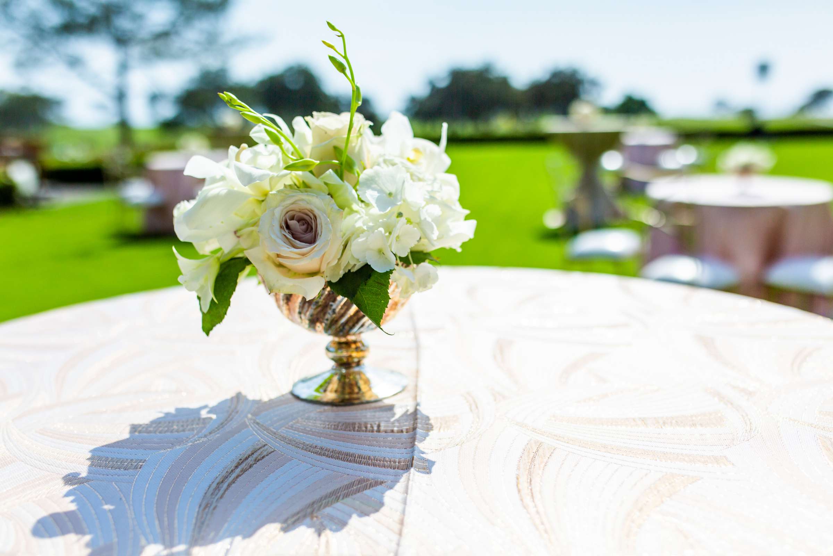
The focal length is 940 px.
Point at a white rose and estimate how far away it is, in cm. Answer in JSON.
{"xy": [297, 241], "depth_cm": 76.1}
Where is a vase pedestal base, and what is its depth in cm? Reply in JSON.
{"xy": [350, 386], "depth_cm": 90.8}
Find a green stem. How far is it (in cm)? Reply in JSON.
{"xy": [352, 104], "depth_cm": 77.8}
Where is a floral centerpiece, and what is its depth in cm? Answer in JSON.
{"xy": [321, 209], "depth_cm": 76.1}
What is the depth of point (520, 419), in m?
0.84
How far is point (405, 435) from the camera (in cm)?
81.9
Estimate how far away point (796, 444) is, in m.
0.78
